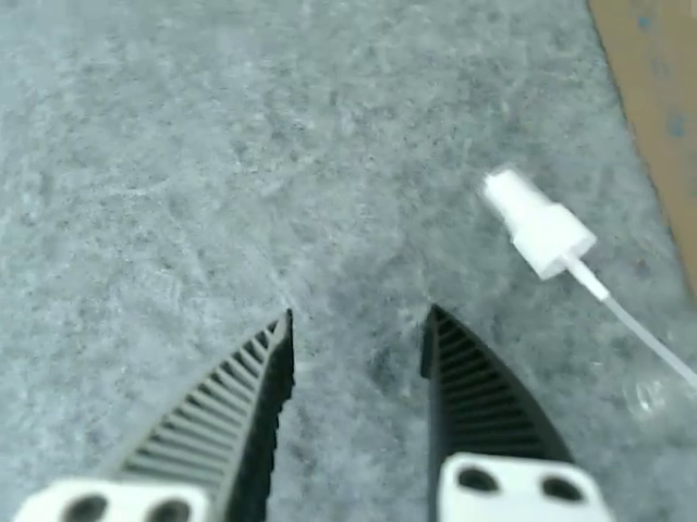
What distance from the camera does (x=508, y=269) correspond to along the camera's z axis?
6.89 inches

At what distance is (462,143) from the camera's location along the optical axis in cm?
18.5

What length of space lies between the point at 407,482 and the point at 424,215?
92 mm

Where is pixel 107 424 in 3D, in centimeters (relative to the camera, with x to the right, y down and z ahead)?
(-8.0, 5.6, 17.0)

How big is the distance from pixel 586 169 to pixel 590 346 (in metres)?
0.064

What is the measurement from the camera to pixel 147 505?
0.072 meters

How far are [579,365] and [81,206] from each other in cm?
18.6

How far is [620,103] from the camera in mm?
188

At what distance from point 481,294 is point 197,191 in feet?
0.360

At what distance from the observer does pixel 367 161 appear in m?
0.185

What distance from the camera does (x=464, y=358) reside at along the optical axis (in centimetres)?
10.8

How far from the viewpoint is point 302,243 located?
17.9cm

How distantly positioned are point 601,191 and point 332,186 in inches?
3.85

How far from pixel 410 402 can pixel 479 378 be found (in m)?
0.072

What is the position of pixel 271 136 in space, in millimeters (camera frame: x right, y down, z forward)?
(-26, -47, 187)

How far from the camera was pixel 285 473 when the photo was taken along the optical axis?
0.544 feet

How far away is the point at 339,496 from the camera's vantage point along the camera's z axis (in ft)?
0.540

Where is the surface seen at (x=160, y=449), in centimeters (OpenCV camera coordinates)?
(-3.1, 3.2, 8.5)
